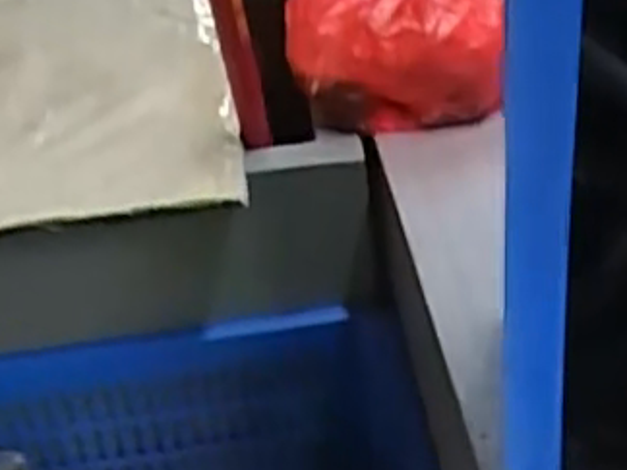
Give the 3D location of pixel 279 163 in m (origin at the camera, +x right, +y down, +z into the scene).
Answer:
(-0.025, -0.053, 0.870)

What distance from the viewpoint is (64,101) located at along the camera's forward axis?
93.0cm

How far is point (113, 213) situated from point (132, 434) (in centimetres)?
22.8

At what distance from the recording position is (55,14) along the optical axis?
1.107m

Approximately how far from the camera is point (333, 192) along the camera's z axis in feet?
2.712

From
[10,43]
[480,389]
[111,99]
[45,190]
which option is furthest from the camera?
[10,43]

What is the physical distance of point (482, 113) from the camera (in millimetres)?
844

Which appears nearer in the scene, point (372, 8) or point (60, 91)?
point (372, 8)

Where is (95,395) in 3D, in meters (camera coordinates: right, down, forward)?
(-0.171, 0.127, 0.917)

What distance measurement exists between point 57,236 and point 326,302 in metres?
0.208

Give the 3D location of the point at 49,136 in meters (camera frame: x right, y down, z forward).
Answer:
(-0.197, -0.073, 0.891)

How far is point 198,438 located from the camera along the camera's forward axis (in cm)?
96.0

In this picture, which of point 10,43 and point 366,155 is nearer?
point 366,155

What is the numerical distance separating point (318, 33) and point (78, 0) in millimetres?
333

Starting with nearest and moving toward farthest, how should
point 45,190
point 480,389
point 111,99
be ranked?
1. point 480,389
2. point 45,190
3. point 111,99

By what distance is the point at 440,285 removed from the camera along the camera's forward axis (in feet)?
2.368

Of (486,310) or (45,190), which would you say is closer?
(486,310)

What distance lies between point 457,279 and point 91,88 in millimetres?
369

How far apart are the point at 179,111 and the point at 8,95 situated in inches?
5.58

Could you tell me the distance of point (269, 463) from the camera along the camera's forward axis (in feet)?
3.212

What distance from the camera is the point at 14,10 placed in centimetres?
114.2

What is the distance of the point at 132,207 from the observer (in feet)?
2.628

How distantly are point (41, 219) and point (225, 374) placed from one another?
8.11 inches
